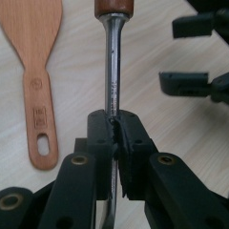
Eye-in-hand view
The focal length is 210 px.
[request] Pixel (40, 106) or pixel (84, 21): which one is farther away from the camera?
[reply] Pixel (84, 21) is the more distant one.
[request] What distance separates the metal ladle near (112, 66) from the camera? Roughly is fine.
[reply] Looks like 97 mm.
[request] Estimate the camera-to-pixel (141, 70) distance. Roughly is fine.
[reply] Roughly 251 mm from the viewpoint.
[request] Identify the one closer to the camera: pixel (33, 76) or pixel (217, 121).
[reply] Going with pixel (33, 76).
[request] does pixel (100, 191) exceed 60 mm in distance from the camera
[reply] Yes.
